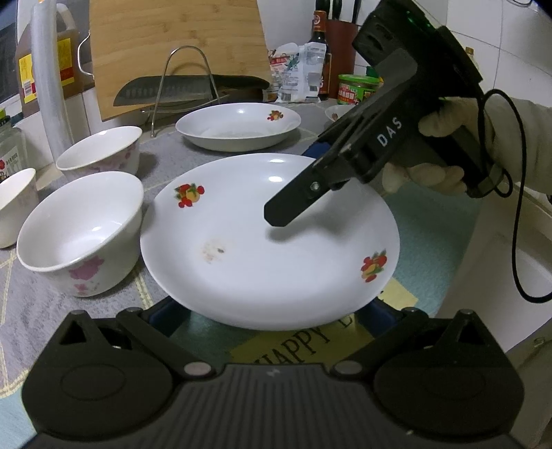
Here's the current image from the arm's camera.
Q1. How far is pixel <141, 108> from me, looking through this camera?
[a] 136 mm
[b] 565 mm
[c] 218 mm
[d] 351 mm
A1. [d]

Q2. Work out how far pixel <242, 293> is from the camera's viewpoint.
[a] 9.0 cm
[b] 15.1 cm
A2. [b]

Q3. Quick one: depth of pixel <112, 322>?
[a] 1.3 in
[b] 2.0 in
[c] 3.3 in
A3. [c]

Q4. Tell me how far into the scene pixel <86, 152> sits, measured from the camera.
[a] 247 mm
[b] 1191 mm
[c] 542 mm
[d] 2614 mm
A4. [a]

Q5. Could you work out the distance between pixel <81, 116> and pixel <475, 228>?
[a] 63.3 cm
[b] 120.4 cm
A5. [a]

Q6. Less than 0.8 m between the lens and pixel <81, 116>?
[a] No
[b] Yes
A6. [b]

